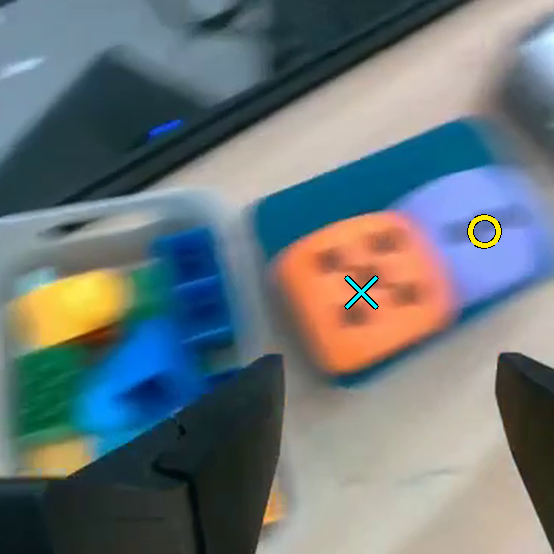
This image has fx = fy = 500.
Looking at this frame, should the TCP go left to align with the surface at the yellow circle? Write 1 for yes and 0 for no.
0
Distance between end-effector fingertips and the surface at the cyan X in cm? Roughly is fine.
Close to 17 cm.
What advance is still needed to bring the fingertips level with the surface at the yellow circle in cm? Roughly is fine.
Approx. 20 cm.
